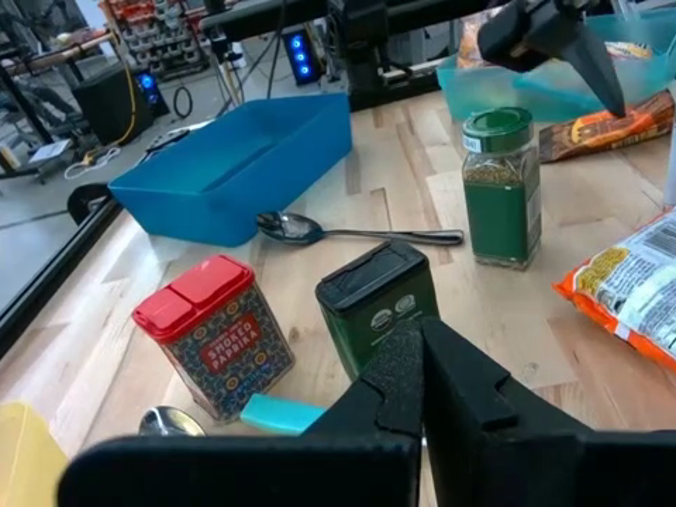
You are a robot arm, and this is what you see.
Please report the distance between the lens and the dark tin near [378, 304]. Give it in cm. Format: JSON
Answer: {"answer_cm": 22.9}
Now find how far the red tin near [213, 338] is from point [110, 149]. Give it in cm. Format: JSON
Answer: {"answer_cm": 374.8}
From where this photo was taken, how far away is the red tin near [213, 338] in cm? Format: JSON
Answer: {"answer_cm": 26.5}
camera to point [96, 365] distance pls
Give it in cm. Format: JSON
Answer: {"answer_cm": 37.5}
